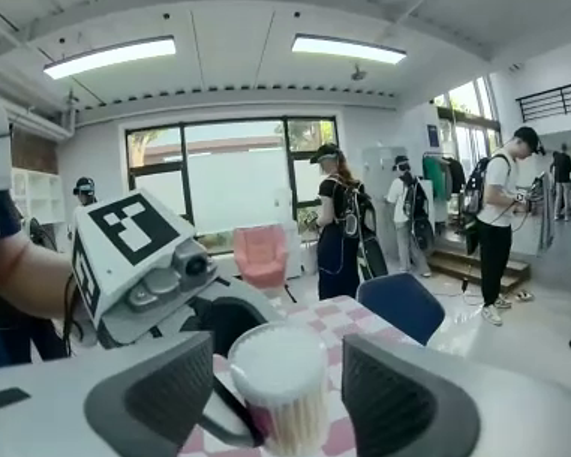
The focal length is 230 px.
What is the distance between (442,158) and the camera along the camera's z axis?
3667 mm

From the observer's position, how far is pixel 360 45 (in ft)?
5.615

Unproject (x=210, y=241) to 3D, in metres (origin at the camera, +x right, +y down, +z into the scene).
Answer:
(-1.223, 0.223, 3.568)

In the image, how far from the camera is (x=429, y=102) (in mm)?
3891

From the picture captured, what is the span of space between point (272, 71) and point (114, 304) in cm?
334.1

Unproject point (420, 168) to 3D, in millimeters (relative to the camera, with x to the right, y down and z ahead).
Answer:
(2630, -1154, 3992)

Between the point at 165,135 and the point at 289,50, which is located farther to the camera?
the point at 165,135

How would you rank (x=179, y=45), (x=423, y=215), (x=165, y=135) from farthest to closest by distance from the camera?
(x=165, y=135), (x=423, y=215), (x=179, y=45)

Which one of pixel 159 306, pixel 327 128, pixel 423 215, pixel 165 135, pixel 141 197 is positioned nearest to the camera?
pixel 159 306

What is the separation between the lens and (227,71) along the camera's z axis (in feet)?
8.236

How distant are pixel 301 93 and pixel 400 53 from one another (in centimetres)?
177.3

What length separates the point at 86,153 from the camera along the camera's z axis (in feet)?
8.714

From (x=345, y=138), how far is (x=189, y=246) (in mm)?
3966

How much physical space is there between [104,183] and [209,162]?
5.517 feet

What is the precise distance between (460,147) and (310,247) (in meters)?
3.974

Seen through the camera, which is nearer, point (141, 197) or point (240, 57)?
point (141, 197)

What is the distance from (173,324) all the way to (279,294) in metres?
2.660

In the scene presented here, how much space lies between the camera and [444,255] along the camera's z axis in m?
2.913

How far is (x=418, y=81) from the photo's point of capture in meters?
3.041

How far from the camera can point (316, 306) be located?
0.795m

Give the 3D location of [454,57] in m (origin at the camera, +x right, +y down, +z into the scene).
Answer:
(2.283, -2.249, 2.183)

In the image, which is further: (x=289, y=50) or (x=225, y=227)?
(x=225, y=227)

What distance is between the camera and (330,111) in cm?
362.2
